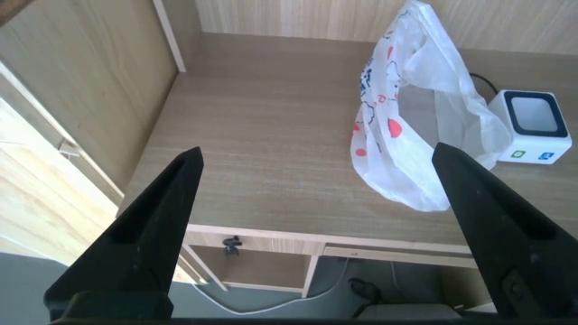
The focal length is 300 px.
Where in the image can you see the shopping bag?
(405, 117)

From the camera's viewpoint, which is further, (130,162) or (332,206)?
(130,162)

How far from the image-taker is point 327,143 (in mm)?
513

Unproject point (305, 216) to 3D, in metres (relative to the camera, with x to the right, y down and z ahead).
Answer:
(0.026, 0.069, 0.436)

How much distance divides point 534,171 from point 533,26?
333 millimetres

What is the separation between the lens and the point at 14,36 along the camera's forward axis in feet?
0.950

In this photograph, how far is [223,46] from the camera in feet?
2.150

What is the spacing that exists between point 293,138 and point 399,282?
802 millimetres

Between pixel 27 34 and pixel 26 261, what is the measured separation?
1177 millimetres

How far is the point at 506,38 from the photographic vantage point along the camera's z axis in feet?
2.091

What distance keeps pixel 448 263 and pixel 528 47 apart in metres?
0.509

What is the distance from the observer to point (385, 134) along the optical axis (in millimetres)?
431

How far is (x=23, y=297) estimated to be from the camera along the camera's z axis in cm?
104.5

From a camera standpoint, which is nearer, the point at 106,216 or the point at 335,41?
the point at 106,216

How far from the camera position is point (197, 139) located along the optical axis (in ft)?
1.673

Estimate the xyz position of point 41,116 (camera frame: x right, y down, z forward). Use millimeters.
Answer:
(-277, -58, 336)

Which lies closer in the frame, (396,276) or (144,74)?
(144,74)

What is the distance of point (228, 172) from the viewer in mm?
474
